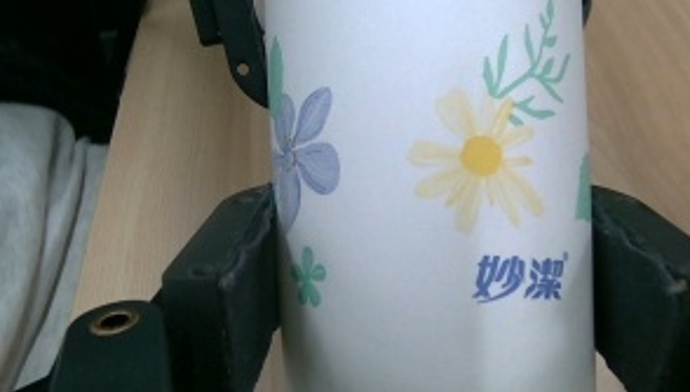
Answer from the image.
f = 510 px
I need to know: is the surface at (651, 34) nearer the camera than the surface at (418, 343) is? Nope.
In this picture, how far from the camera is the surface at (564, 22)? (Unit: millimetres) 80 millimetres.
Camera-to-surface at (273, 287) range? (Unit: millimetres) 90 millimetres.
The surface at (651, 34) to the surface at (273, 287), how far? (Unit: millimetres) 287 millimetres.
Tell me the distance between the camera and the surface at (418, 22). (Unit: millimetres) 75 millimetres.
